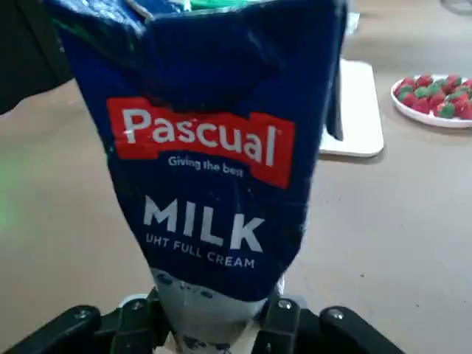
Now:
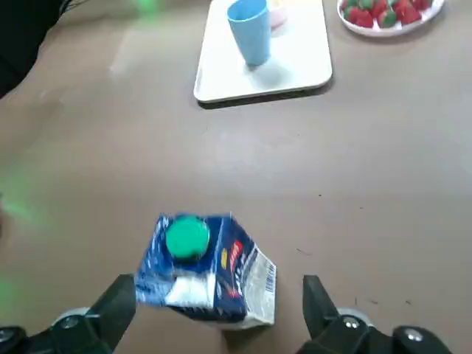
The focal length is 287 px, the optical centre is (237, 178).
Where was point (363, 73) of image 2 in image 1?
[416, 154]
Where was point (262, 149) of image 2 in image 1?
hidden
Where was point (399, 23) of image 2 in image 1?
[457, 116]
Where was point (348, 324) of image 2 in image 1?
on the gripper
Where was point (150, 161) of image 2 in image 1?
hidden
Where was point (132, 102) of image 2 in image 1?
hidden
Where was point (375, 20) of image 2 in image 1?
[431, 109]
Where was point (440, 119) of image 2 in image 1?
out of view
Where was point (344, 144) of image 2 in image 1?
[394, 222]
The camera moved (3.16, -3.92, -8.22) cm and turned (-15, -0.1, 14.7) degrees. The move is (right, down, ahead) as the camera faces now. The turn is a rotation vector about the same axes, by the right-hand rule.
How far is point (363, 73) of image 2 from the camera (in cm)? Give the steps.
Match in image 1: (416, 154)
Lens distortion: small
Without the rotation = (416, 154) rotated by (15, 0.1, -14.7) degrees = (408, 25)
Parallax in y = 25 - 73 = -48 px
Pixels from centre = 25 - 178 = -153 px
Depth = (focal length × move down - pixels from centre × move ahead) / parallax = (287 × (-3.92) - (-153) × (-8.22)) / (-48) = (-1125.04 - 1257.66) / (-48) = -2382.7 / (-48) = 49.6 cm
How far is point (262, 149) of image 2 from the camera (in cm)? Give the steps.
Match in image 1: hidden, so can't triangulate
Depth by eye ≈ 47.4 cm
